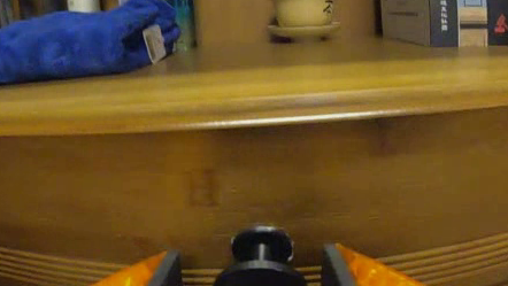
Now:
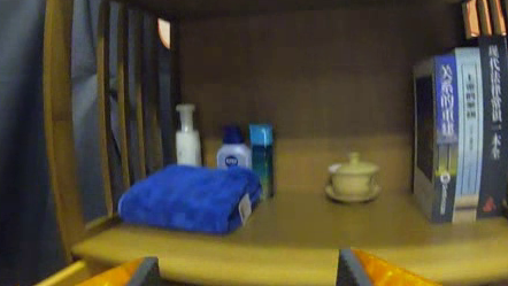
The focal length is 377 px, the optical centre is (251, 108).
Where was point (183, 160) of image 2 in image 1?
[75, 7]
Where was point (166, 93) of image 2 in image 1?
out of view
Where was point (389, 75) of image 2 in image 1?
out of view
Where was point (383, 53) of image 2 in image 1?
out of view
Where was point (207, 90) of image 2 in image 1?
out of view
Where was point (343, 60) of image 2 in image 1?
out of view
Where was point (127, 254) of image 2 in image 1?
out of view
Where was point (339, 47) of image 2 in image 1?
out of view
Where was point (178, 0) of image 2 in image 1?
out of view
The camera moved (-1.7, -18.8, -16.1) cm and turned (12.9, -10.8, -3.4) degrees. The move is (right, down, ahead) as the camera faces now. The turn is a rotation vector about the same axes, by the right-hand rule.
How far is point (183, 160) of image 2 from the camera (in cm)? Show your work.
Same point in image 1: (75, 7)
Lens distortion: too large to triangulate
Estimated depth ≈ 79.5 cm
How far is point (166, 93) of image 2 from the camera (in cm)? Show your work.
Same point in image 1: out of view, so can't triangulate
Estimated depth ≈ 82.0 cm
